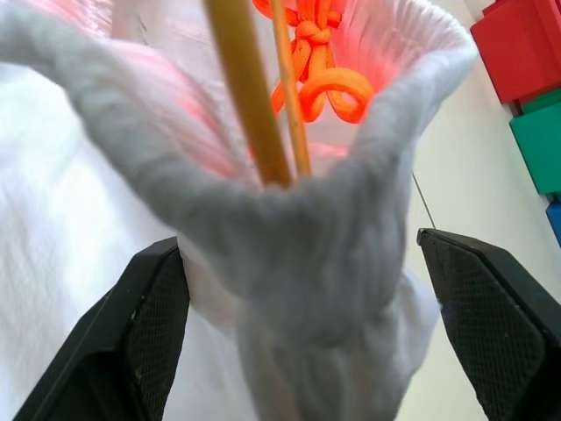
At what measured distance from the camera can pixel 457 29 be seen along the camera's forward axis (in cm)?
8.9

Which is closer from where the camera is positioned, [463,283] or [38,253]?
[463,283]

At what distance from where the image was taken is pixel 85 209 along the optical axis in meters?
0.15

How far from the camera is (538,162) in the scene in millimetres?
424

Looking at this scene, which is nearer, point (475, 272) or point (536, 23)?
point (475, 272)

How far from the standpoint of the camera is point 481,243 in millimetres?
80

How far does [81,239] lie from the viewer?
14.6cm

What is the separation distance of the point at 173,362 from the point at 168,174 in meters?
0.04

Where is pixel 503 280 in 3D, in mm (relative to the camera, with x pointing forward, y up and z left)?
(67, -14, -45)

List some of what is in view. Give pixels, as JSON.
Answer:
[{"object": "orange cord", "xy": [320, 70]}]

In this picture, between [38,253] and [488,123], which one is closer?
[38,253]

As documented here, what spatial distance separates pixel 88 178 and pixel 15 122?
34 mm

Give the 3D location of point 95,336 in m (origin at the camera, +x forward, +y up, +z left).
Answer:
(0.060, -0.022, 0.032)

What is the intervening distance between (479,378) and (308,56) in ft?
0.30

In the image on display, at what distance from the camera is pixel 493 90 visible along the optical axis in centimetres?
42.4

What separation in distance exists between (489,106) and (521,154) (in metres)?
0.08

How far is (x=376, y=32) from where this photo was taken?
0.315 feet

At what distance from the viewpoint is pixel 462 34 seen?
0.291 feet
